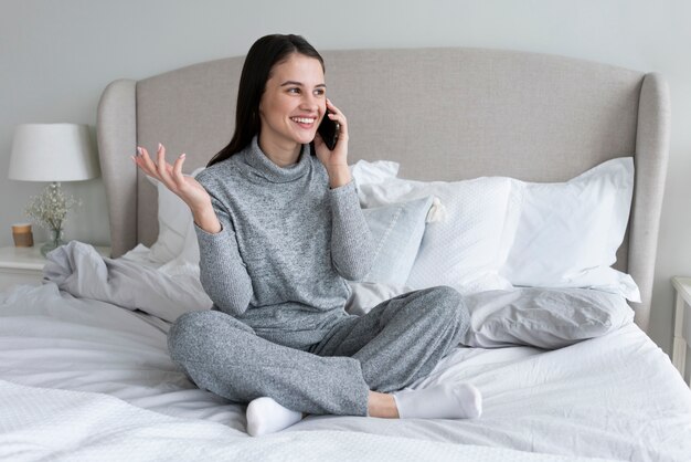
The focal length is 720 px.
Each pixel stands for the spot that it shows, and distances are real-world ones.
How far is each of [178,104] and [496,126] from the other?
123cm

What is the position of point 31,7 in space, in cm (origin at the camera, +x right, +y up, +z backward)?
(-134, 95, -306)

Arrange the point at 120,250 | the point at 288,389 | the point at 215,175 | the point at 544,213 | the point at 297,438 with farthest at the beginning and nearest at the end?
the point at 120,250
the point at 544,213
the point at 215,175
the point at 288,389
the point at 297,438

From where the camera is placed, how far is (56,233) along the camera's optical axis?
290 centimetres

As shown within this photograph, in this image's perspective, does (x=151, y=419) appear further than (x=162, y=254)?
No

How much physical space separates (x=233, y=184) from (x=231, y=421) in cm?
55

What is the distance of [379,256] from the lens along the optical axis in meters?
2.02

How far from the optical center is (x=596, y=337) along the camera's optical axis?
163 centimetres

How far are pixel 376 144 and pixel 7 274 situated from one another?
1.54 meters

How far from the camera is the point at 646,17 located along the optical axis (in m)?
2.32

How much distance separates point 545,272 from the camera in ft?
7.11

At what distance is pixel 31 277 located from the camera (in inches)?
109

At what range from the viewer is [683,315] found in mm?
2305

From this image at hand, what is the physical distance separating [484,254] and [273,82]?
0.87 metres

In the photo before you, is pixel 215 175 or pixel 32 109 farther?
pixel 32 109

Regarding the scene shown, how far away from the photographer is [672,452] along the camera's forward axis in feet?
3.67

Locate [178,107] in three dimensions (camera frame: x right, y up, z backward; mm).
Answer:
(-653, 480, -2799)

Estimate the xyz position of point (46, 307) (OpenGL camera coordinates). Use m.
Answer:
(-0.81, -0.21, -1.94)

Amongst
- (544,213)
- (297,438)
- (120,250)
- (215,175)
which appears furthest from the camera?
(120,250)

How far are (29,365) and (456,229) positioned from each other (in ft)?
3.98

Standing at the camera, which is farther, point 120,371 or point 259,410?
point 120,371

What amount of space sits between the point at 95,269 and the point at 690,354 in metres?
1.90

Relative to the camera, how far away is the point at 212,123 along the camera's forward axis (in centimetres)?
275
